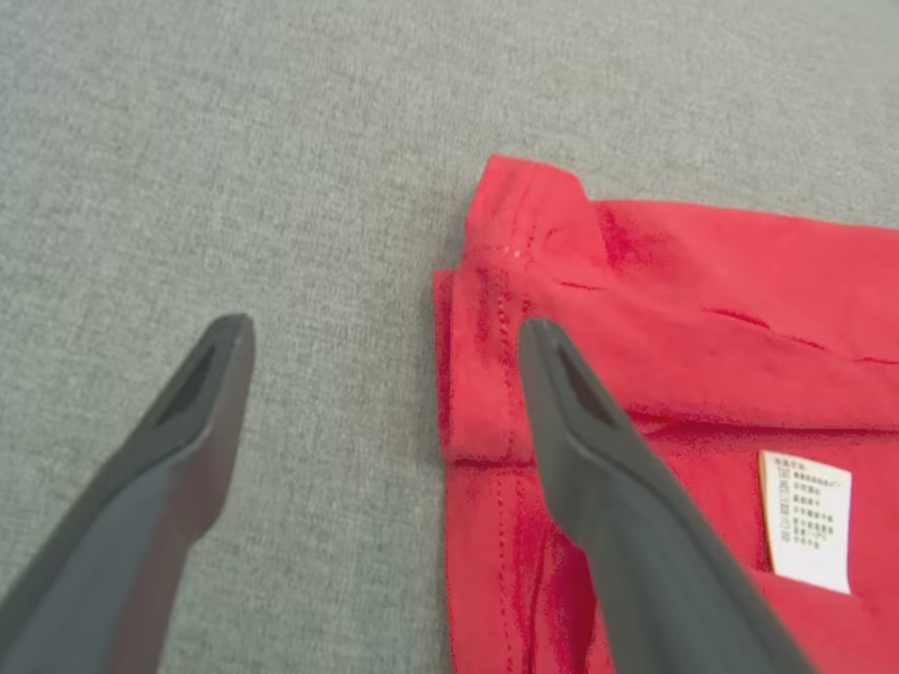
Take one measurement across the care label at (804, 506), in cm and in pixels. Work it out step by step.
Physical size: about 3.1 cm
Endpoints: (804, 580), (805, 458)
Size in pixels = sqrt((805 - 804)^2 + (580 - 458)^2) = 122 px
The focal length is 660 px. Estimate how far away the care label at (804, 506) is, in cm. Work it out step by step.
Distance = focal length * physical size / size in pixels = 660 * 3.1 / 122 = 16.8 cm
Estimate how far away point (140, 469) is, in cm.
7.5
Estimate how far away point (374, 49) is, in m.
0.214
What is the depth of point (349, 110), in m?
0.197
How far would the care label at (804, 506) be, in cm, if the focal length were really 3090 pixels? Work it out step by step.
Distance = focal length * physical size / size in pixels = 3090 * 3.1 / 122 = 78.5 cm
